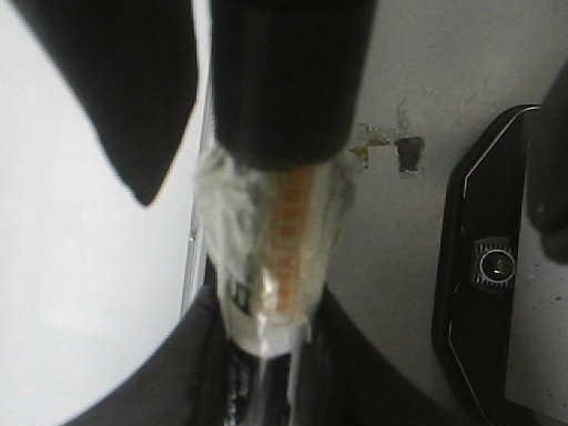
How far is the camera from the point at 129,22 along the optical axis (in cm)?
5.8

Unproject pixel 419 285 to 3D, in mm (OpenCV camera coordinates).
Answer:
(240, 128, 973)

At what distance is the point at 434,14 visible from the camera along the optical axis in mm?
994

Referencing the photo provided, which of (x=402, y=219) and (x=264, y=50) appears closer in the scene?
(x=264, y=50)

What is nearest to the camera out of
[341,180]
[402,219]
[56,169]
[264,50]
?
[264,50]

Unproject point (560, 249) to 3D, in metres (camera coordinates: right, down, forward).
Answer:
(0.034, 0.004, 0.069)

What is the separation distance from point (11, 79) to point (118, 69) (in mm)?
245

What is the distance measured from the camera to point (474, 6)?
3.222 feet

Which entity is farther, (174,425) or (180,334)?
(180,334)

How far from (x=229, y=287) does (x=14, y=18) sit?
0.778 ft

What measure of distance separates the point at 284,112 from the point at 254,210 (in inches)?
0.76

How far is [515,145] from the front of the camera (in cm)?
85.1

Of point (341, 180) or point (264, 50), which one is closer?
point (264, 50)

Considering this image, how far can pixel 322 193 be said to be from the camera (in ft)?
0.289

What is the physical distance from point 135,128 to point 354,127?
3.149 feet

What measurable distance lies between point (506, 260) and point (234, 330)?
760 mm

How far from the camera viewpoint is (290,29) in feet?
0.222

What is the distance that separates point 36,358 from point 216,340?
228 millimetres

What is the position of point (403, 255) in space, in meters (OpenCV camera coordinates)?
(0.213, 0.076, 0.980)

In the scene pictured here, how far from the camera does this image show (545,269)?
709 mm

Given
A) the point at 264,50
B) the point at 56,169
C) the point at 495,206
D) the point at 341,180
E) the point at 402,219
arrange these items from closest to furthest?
the point at 264,50 → the point at 341,180 → the point at 56,169 → the point at 495,206 → the point at 402,219

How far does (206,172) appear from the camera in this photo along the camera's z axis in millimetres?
90

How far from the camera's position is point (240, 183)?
8.7 centimetres
